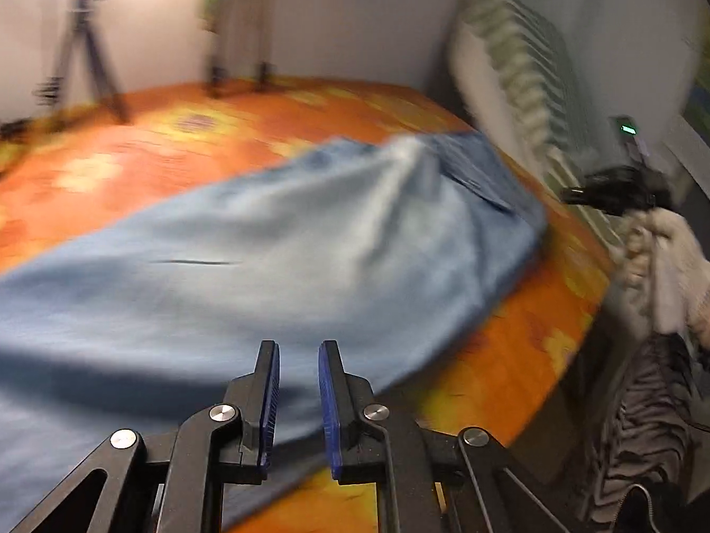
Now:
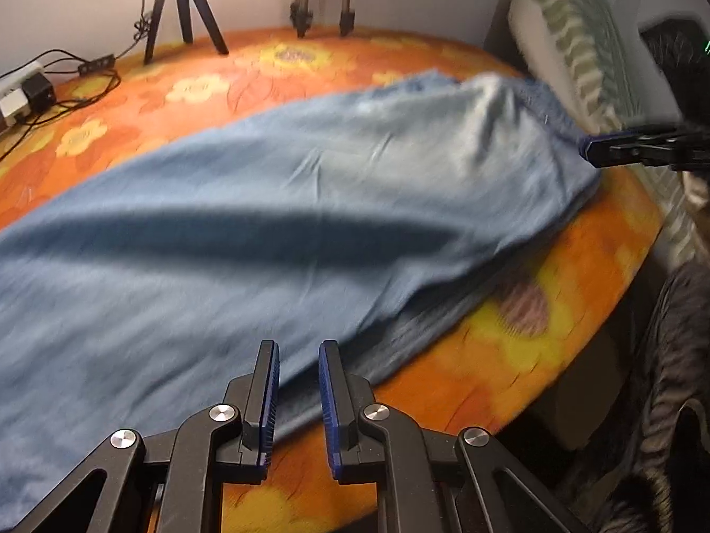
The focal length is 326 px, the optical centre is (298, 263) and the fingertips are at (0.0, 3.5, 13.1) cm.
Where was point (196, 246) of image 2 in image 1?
[51, 388]
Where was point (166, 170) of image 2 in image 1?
[36, 289]
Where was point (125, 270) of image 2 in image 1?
[2, 400]
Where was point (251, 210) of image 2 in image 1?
[87, 360]
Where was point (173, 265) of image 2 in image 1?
[34, 404]
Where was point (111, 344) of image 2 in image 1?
out of view
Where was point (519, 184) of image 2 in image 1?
[423, 286]
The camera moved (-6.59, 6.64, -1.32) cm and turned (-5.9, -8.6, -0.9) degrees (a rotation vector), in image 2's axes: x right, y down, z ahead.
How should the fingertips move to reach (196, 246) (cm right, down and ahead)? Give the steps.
Same point in image 1: (51, 388)
Lens distortion: too large to triangulate
Depth ≈ 18.3 cm
Right of the camera ≈ -5.9 cm
Down from the camera ≈ -1.0 cm
Offset = (right, down, depth) - fingertips = (-5.9, -1.0, 18.3) - (0.0, 3.5, 13.1) = (-5.9, -4.5, 5.2) cm
Is that point where the fingertips would close? no
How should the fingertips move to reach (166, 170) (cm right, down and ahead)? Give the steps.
Same point in image 1: (36, 289)
Lens distortion: too large to triangulate
Depth ≈ 22.5 cm
Right of the camera ≈ -10.0 cm
Down from the camera ≈ -7.0 cm
Offset = (right, down, depth) - fingertips = (-10.0, -7.0, 22.5) - (0.0, 3.5, 13.1) = (-10.0, -10.5, 9.4) cm
Is that point where the fingertips would close? no
